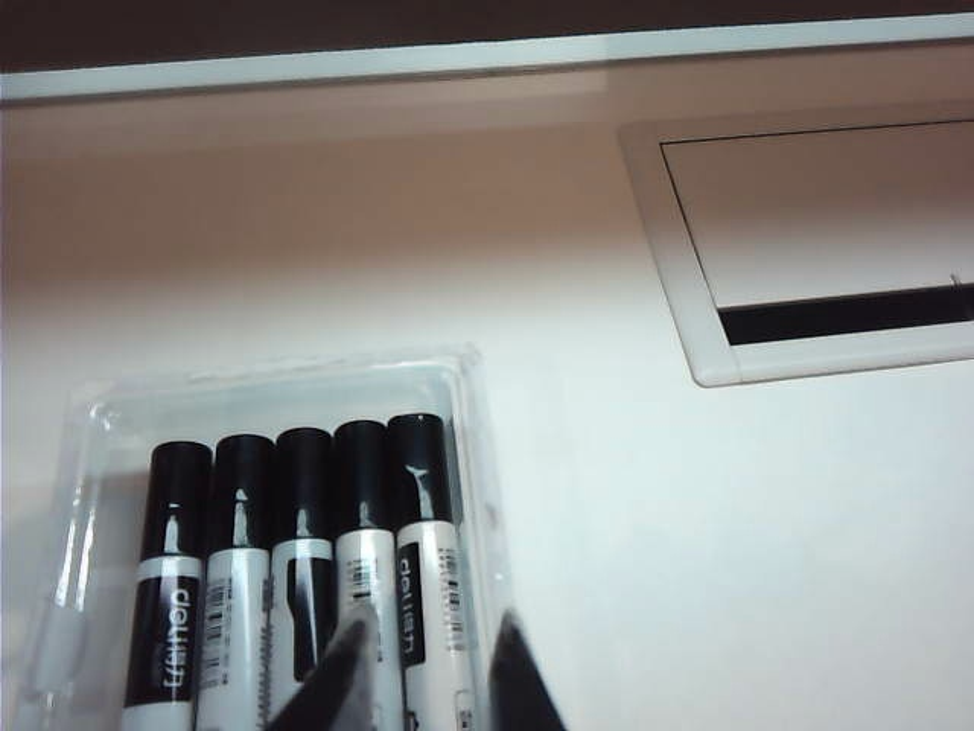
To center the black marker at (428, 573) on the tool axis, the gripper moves 1 centimetre left and 5 centimetres down.
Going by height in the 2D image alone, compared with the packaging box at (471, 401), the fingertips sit lower.
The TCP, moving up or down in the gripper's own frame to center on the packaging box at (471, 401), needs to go 3 centimetres down.
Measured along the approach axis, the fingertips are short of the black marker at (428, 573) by 6 centimetres.
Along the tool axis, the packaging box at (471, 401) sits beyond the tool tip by 11 centimetres.
